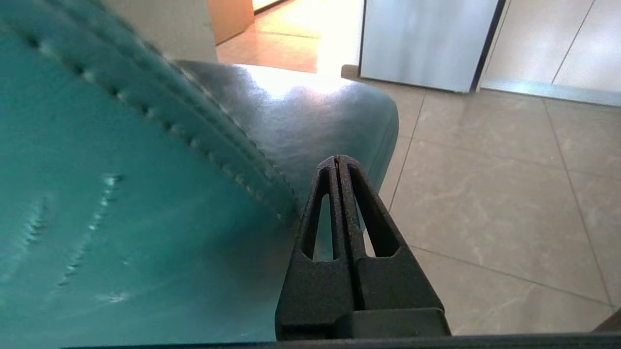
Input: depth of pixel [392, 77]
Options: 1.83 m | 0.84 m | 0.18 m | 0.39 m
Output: 1.83 m
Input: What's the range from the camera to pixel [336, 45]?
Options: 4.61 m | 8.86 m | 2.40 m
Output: 2.40 m
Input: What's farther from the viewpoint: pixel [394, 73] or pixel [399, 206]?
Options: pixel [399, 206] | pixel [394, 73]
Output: pixel [394, 73]
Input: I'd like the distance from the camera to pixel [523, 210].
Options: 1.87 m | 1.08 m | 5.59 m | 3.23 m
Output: 1.08 m
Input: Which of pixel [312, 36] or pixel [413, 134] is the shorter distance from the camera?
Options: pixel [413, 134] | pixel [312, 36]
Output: pixel [413, 134]
